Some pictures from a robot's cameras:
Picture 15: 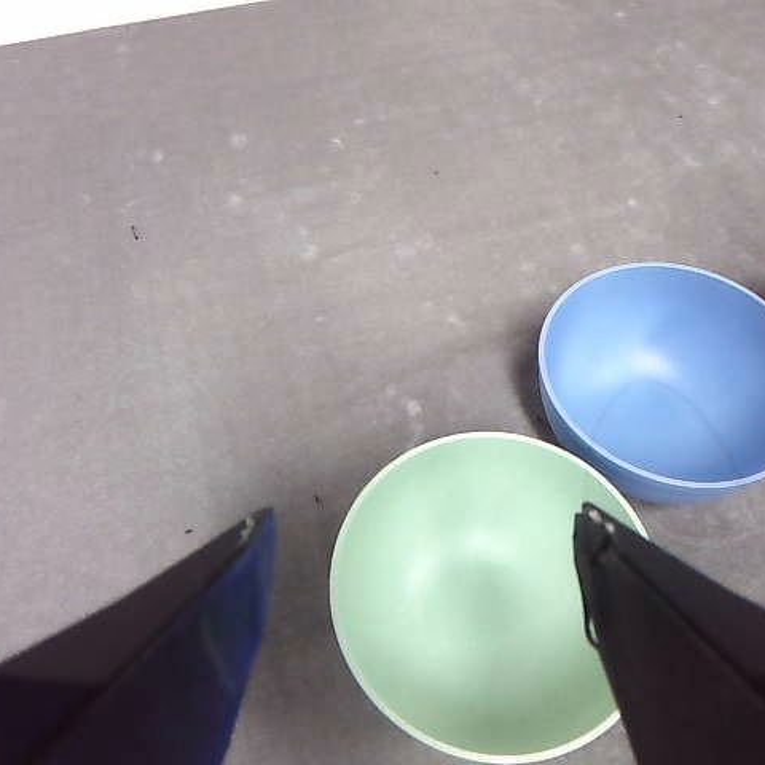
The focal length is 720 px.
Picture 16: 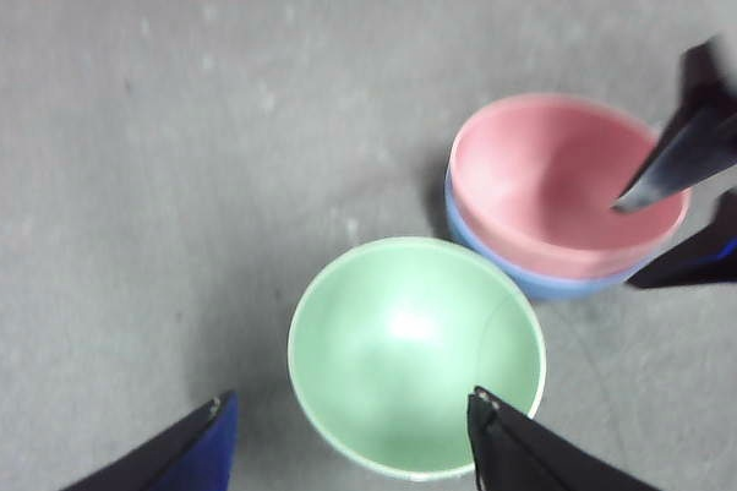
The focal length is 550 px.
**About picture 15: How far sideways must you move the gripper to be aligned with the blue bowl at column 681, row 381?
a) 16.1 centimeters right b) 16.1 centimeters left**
a)

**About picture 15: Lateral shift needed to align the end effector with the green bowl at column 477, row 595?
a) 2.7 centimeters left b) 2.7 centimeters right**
b)

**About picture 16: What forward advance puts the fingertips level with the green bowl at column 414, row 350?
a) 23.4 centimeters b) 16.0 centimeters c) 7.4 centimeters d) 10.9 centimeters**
a)

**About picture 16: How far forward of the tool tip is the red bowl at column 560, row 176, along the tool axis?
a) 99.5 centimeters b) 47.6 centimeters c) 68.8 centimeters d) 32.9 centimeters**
d)

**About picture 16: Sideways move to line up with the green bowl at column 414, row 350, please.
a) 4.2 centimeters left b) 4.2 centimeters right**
b)

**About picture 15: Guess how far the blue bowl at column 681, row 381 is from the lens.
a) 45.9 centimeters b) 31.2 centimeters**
a)

